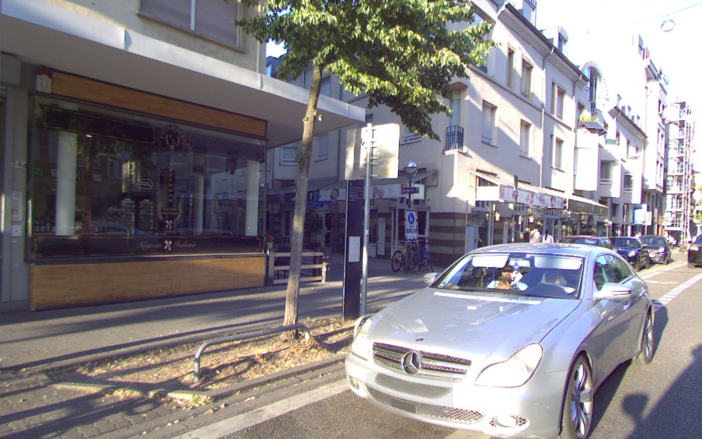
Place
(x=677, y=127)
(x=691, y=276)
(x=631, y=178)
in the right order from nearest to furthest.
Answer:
(x=691, y=276), (x=631, y=178), (x=677, y=127)

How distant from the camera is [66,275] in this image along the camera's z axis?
24.5 ft

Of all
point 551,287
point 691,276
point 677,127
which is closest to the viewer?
point 551,287

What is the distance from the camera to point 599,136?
2862cm

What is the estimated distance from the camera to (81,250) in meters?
7.66

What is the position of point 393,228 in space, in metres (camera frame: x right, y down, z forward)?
(2.27, 0.48, 25.21)

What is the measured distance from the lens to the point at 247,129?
33.3ft

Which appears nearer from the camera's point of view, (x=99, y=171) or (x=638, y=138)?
(x=99, y=171)

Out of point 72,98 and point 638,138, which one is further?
point 638,138

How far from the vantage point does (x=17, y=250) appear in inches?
277

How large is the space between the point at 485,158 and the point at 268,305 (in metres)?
13.2

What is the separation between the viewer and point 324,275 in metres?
12.0

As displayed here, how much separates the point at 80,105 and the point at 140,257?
2684mm

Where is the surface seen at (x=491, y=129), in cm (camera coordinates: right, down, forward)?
(592, -366, 1995)

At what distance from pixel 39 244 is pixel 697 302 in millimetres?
12597

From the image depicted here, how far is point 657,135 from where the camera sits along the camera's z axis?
149ft

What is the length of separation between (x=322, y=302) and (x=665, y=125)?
166 ft

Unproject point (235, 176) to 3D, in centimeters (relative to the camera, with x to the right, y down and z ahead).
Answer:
(-908, -323, 3691)

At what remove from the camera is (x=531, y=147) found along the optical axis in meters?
23.0

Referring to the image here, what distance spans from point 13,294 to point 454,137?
49.7ft

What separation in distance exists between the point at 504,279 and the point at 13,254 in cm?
702

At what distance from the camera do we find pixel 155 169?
17910mm

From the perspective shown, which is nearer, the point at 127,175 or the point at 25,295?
the point at 25,295
